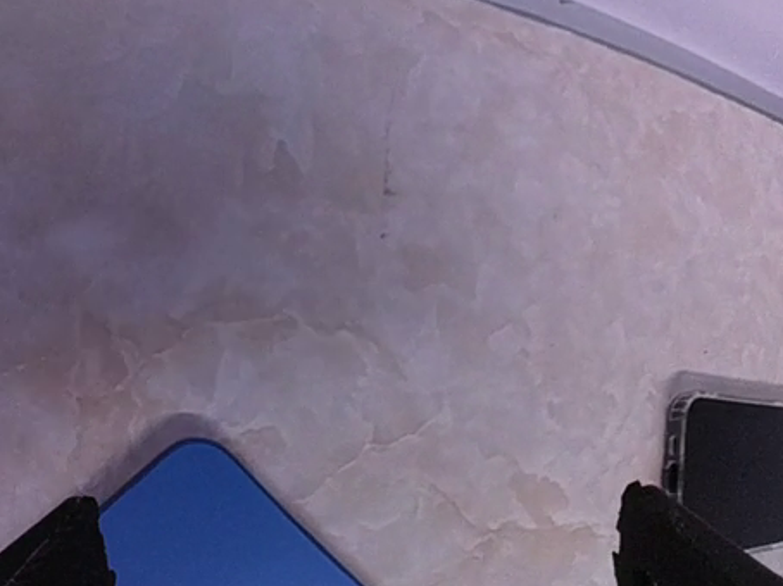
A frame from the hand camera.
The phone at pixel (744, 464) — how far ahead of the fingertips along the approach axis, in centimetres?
Around 9.2 centimetres to go.
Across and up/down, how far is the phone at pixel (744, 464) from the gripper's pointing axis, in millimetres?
It's 178 millimetres right and 107 millimetres down in the gripper's frame.
